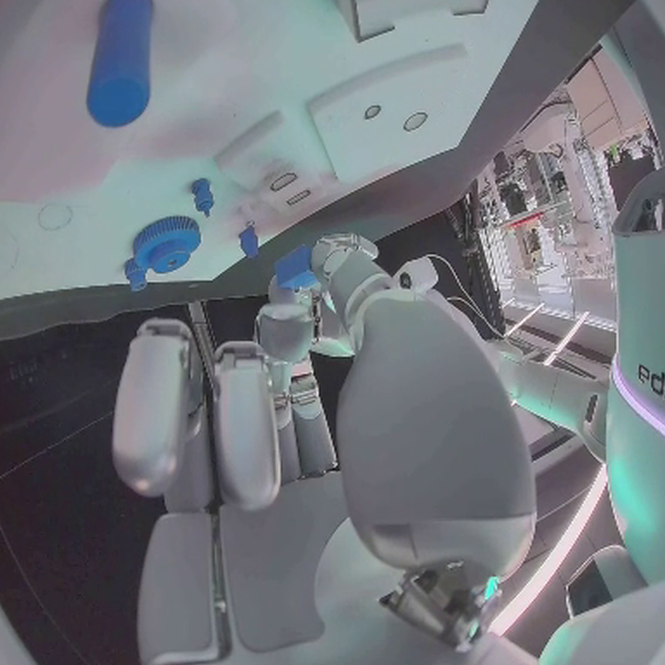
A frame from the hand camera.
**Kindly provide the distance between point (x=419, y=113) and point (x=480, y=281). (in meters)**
0.676 m

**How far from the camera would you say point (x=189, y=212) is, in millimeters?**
164 mm

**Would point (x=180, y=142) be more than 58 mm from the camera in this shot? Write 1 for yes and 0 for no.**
1

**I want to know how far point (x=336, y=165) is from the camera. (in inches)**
7.4 in

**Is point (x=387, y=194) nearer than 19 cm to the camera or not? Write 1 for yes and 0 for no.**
0

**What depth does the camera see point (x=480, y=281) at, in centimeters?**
67.4 cm

